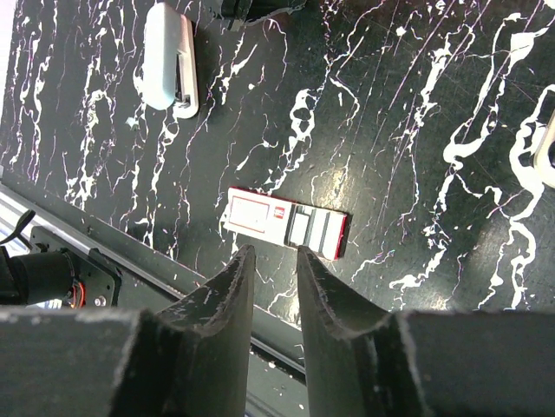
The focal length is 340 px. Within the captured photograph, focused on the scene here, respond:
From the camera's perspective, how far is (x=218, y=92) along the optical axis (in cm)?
33.8

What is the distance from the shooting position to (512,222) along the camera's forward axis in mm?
224

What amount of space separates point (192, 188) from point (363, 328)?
1.041 ft

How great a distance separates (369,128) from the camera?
0.268 meters

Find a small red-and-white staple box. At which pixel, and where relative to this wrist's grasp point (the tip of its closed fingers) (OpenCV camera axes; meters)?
(286, 221), offset (0.007, -0.011, 0.143)

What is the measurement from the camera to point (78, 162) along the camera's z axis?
45.4cm

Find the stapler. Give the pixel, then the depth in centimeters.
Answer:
(169, 65), 31.6 centimeters

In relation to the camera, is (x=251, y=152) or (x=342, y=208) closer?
(x=342, y=208)

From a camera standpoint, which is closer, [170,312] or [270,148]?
[170,312]

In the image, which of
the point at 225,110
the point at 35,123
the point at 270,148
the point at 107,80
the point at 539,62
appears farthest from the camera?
the point at 35,123

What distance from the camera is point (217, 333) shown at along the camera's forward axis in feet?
0.211

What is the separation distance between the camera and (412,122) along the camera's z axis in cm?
25.3

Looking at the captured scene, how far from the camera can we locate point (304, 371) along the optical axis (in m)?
0.310

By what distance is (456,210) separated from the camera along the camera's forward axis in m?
0.240

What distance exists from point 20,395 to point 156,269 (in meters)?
0.407

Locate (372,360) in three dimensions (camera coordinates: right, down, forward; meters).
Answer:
(0.013, 0.021, 0.047)

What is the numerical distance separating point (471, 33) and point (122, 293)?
43.4cm

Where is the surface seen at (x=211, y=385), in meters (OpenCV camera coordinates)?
(-0.013, 0.031, 0.061)

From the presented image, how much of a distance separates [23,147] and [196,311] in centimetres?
59.6
